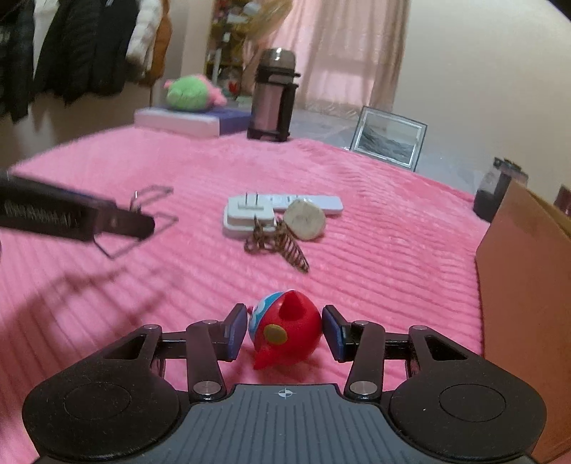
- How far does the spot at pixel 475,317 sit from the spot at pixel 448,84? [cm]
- 128.4 centimeters
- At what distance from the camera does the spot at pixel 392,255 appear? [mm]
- 311 millimeters
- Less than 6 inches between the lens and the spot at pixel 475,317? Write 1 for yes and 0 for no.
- 0
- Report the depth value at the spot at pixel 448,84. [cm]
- 95.6 centimeters
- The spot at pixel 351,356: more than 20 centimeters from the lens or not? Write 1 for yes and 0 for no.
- 0
